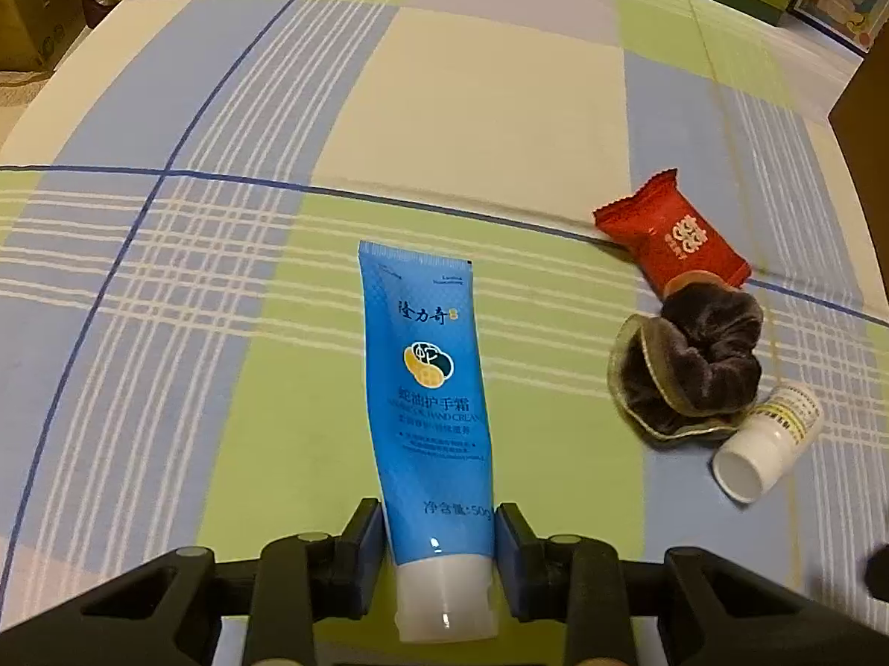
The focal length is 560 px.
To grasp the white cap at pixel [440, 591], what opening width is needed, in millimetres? 23 mm.
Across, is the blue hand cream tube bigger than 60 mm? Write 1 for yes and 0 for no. 0
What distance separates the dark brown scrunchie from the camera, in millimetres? 170 mm.
